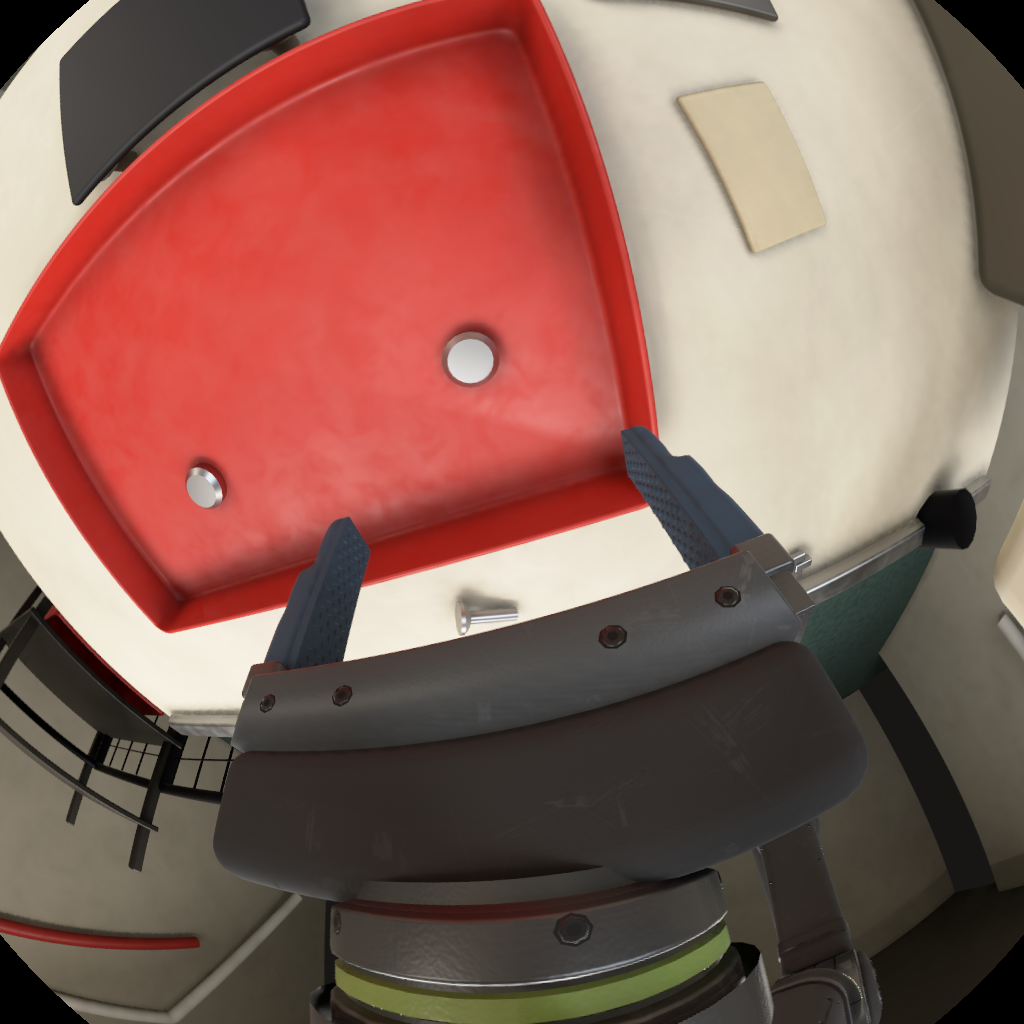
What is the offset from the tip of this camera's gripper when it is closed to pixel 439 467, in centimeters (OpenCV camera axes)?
(-4.8, -2.8, 15.9)

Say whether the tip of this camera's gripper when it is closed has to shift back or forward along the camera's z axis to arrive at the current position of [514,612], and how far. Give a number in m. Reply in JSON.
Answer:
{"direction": "forward", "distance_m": 0.253}

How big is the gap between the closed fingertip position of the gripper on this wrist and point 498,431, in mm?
156

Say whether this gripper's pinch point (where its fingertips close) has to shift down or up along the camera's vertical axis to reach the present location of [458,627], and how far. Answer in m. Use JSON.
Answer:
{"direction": "down", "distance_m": 0.125}

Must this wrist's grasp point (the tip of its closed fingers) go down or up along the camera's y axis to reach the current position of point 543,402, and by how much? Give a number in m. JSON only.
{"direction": "up", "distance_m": 0.075}

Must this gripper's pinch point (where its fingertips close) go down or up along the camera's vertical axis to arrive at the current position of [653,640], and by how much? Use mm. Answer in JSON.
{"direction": "down", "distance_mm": 27}

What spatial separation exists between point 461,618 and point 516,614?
6.1cm

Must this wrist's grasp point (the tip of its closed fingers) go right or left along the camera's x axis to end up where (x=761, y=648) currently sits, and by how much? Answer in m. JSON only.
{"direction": "right", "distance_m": 0.049}

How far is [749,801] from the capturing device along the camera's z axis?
0.033 meters

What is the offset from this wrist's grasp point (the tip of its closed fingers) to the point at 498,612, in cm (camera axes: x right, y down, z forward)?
(-0.4, 11.0, 24.9)

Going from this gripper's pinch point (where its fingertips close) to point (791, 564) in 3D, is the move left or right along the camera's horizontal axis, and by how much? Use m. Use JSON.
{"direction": "right", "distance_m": 0.071}

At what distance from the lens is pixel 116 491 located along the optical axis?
0.281 metres

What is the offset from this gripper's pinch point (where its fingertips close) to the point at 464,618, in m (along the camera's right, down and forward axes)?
(-0.036, 0.111, 0.225)

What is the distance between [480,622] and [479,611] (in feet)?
0.037

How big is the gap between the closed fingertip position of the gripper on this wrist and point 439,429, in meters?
0.158

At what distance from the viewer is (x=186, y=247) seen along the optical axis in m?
0.182

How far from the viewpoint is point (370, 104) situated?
153 millimetres

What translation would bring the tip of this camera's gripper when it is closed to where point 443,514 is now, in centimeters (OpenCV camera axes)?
(-4.8, 0.9, 18.4)

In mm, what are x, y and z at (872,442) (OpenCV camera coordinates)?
(439, -85, 342)
